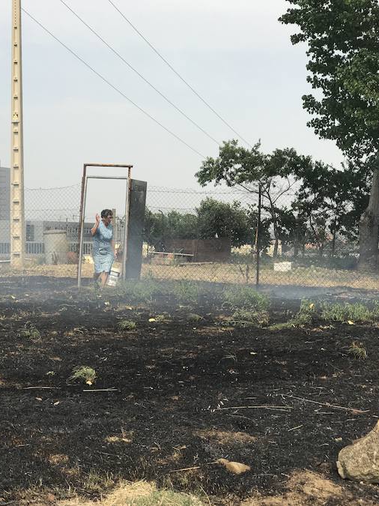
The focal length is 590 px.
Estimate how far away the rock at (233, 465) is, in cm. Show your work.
Edge pixels: (216, 461), (250, 470)
Real span ~ 20.9 cm
Span in the image = sqrt((250 - 216)**2 + (470 - 461)**2) = 35 px
Depth = focal length * real span / span in the image = 590 * 20.9 / 35 = 352.3 cm
